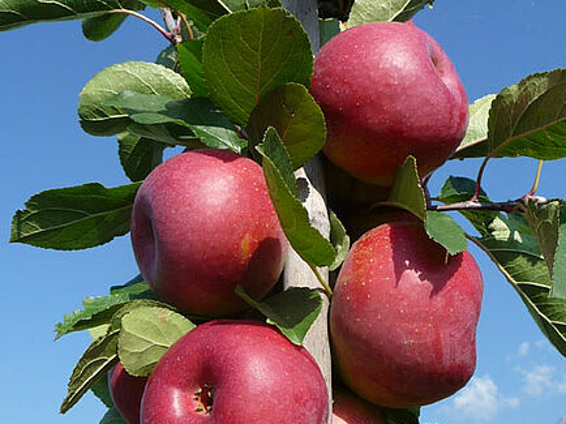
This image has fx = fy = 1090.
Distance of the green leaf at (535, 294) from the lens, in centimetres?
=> 49.4 centimetres
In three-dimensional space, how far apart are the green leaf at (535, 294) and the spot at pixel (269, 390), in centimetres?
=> 14.9 centimetres
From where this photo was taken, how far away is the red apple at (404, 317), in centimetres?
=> 44.8 centimetres
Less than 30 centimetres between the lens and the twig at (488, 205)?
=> Nope
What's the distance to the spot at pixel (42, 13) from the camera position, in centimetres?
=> 53.2 centimetres
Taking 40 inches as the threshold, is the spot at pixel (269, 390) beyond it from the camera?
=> Nope
